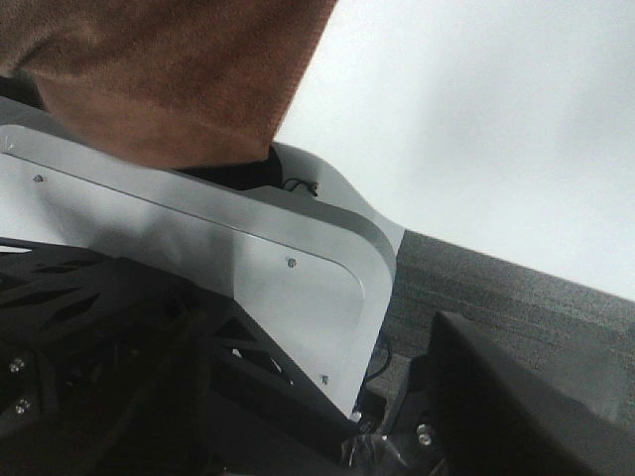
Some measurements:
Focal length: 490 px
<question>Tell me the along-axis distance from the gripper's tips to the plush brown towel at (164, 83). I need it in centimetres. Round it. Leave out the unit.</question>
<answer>15</answer>
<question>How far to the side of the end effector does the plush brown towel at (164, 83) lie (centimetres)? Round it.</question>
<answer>left: 7</answer>
